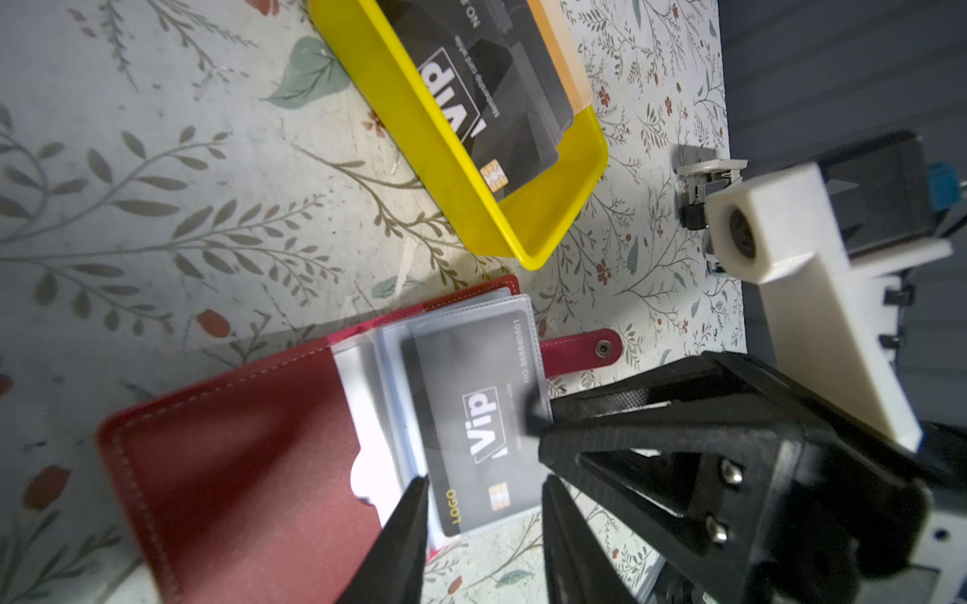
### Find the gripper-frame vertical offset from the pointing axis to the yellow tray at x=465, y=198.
up: 6 cm

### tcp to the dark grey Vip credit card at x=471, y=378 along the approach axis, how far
about 4 cm

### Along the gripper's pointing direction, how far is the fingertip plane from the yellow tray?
about 7 cm

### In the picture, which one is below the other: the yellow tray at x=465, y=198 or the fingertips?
the fingertips

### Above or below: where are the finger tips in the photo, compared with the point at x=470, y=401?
below

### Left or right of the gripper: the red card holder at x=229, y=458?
left

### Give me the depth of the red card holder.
about 10 cm

